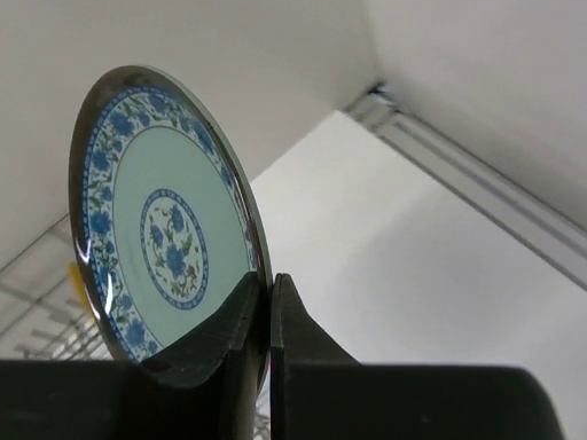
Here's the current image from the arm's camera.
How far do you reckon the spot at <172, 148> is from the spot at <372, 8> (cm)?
Estimated: 46.6 centimeters.
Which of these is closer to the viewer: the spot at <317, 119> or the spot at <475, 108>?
The spot at <475, 108>, I think.
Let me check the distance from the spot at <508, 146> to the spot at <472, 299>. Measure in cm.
Straight line: 17.9 centimeters.
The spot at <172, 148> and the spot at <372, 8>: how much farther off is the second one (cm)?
The spot at <372, 8> sits 38.1 centimeters further back.
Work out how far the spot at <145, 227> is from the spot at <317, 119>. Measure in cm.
My estimate is 47.6 centimeters.
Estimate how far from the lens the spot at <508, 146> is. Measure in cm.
Around 50.3 centimeters.
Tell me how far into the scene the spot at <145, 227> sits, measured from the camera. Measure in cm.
Maybe 18.5 centimeters.
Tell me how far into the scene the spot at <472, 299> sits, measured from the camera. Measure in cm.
About 45.4 centimeters from the camera.
